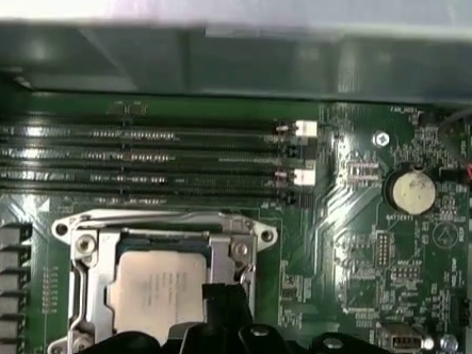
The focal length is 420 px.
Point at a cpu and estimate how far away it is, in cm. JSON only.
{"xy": [160, 285], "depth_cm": 18.6}
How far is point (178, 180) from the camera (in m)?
0.19
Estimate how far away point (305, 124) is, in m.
0.18
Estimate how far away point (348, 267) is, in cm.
19.6
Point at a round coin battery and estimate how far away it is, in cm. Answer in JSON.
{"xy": [411, 191], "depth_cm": 19.2}
